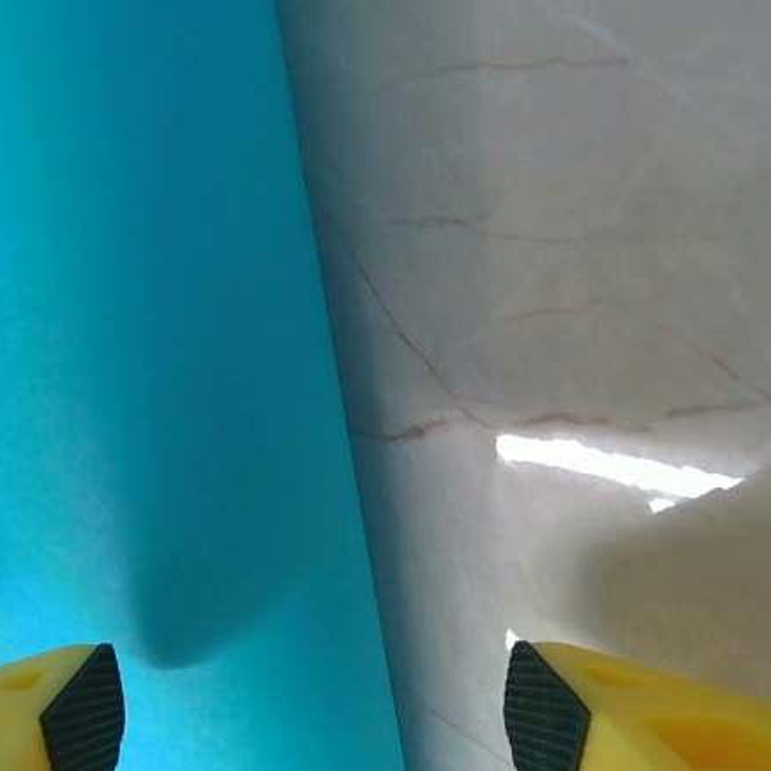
**Where is the smooth teal sheet near <40, 317> left-right relative to the gripper fingers, and how far in meters?**
0.03 left

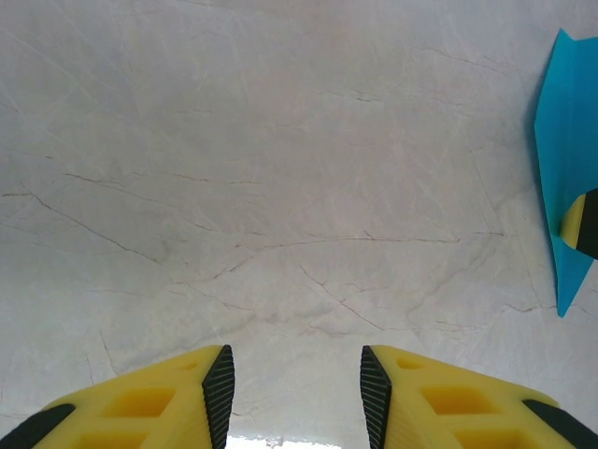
**Where is the blue paper near <565, 126> left-right relative to the gripper fingers, and how far in meters?**
0.20 right

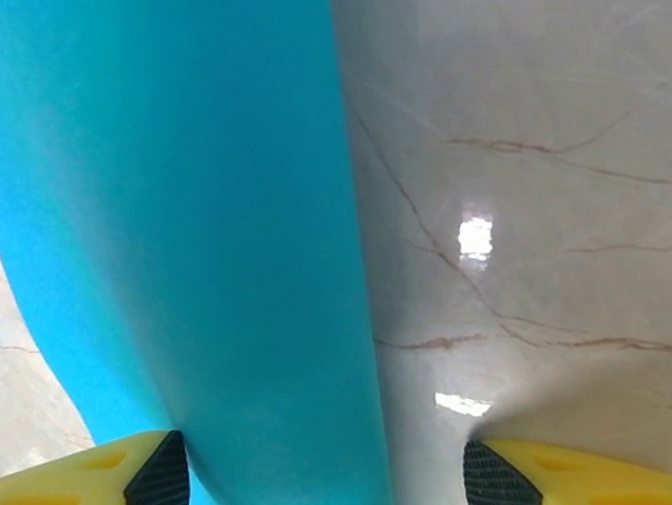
**Where is the smooth teal sheet near <122, 63> left-right relative to the gripper fingers, and how far in meters?**
0.03 left

